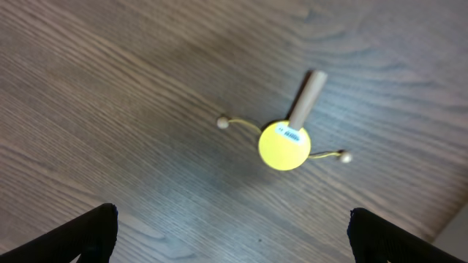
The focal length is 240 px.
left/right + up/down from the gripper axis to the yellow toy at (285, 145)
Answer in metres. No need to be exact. Shift 0.05 m right and 0.04 m down.
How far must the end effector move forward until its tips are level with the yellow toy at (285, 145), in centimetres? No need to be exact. Around 13 cm to go.
